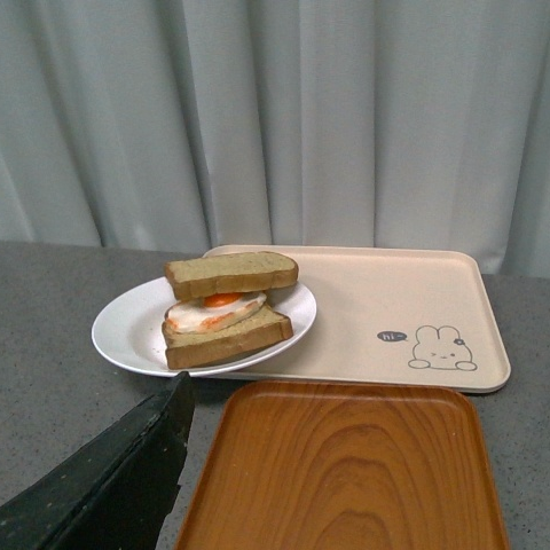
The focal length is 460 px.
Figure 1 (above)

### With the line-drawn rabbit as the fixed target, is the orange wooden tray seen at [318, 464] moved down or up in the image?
Up.

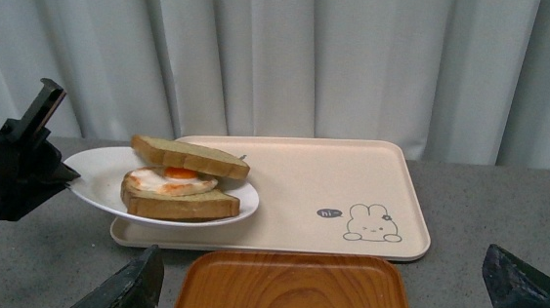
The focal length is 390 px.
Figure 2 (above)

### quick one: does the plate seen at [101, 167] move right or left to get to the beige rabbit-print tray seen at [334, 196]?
Right.

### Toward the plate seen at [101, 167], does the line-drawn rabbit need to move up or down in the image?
Up.

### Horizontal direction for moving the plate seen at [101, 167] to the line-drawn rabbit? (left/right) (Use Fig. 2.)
Right.

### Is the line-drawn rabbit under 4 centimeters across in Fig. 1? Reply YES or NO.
NO.

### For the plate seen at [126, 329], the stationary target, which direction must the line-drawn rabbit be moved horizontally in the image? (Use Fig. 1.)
Left.

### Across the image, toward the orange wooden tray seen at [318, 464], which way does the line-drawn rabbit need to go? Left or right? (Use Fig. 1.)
Left.

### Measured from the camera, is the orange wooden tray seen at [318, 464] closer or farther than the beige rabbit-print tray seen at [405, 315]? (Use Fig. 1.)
Closer.

